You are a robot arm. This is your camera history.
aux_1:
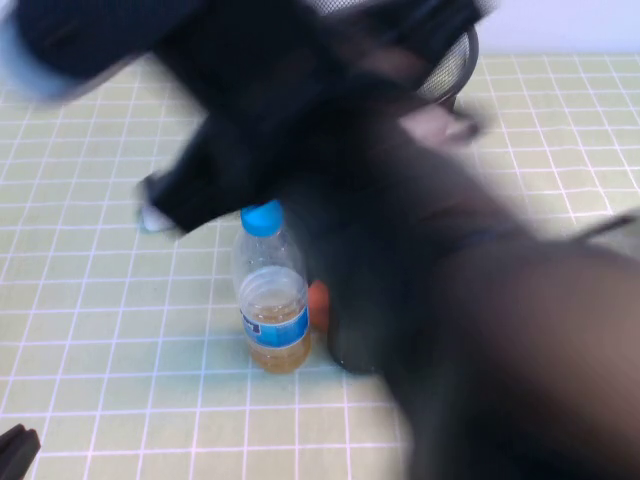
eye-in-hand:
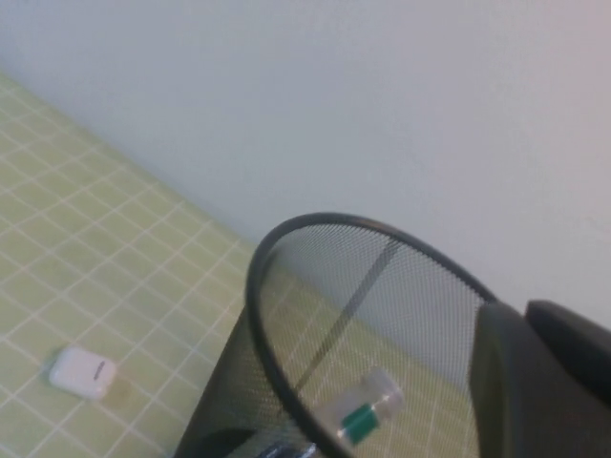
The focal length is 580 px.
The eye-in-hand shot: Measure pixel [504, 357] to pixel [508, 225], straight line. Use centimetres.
~56.9 cm
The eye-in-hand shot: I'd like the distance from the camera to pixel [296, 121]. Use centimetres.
~66.8 cm
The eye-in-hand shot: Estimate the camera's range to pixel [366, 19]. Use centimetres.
~58.7 cm
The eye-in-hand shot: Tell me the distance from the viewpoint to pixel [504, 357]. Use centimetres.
~9.1 cm
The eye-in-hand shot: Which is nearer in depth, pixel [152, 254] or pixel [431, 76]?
pixel [431, 76]
